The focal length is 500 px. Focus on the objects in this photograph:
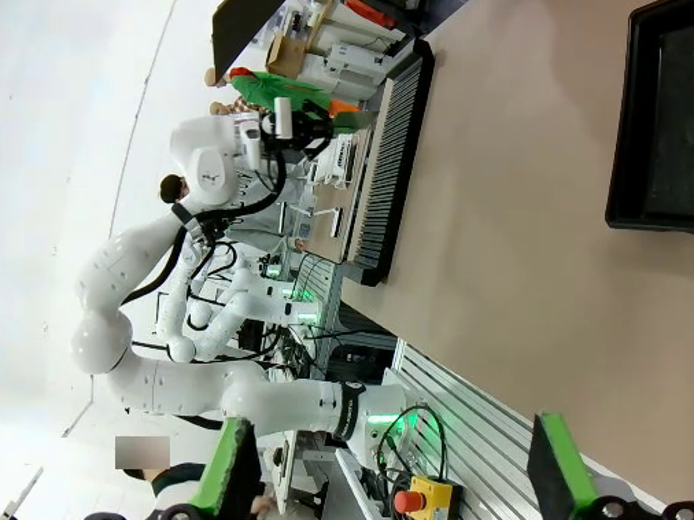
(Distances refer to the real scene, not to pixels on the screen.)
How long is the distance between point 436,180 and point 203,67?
4.69 m

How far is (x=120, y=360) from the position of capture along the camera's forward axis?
88.7 cm

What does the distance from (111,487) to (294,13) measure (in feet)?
15.15

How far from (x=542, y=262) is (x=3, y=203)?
562.2 centimetres

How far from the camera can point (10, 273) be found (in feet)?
14.94

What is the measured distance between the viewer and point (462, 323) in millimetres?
590

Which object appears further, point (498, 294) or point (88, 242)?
point (88, 242)

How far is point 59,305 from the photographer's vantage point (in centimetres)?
474.7

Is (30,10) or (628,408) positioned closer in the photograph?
(628,408)

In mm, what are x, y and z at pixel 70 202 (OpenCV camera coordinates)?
(-2917, -635, 4630)

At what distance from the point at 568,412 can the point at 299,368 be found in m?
1.93

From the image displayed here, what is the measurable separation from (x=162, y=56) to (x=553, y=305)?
517.8 cm

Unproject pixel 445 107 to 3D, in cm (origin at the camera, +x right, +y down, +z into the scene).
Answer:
(16.1, -25.7, 79.1)

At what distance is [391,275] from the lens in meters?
0.89

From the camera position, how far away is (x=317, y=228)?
254.2 cm

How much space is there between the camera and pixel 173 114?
15.603ft

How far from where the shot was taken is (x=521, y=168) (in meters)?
0.53

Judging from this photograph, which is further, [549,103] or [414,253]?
[414,253]

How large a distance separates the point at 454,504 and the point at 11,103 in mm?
5624

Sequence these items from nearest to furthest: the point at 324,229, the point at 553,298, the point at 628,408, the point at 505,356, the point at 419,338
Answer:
1. the point at 628,408
2. the point at 553,298
3. the point at 505,356
4. the point at 419,338
5. the point at 324,229

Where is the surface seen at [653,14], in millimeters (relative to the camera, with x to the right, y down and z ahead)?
(241, -203, 308)

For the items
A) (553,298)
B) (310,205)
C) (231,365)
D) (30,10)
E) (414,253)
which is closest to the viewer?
(553,298)

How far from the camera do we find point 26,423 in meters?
3.98
